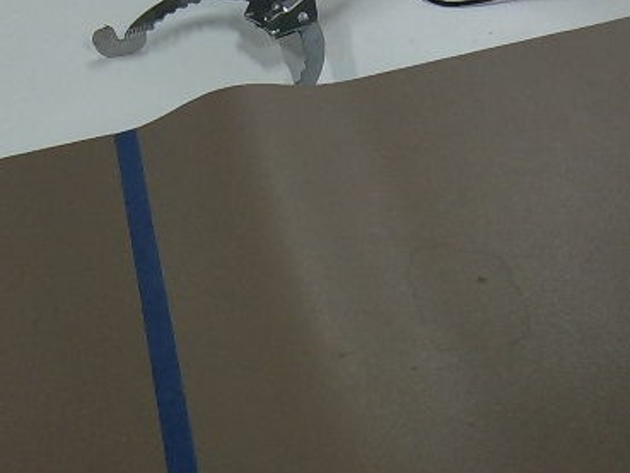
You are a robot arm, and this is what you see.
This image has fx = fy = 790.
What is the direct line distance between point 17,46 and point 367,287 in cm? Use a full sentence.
Point 367,287 lies at a distance from point 17,46 of about 36.2cm.
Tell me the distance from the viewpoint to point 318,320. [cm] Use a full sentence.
The z-distance from the camera to point 318,320 is 29.0cm.
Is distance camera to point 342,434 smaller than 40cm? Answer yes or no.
yes
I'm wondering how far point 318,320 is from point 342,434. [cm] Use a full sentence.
Measured in 3D, the distance from point 342,434 to point 318,320 is 4.5cm.
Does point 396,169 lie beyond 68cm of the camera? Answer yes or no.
no
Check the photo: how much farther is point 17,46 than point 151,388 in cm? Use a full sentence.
Point 17,46 is more remote from the camera than point 151,388 by 26.5cm.
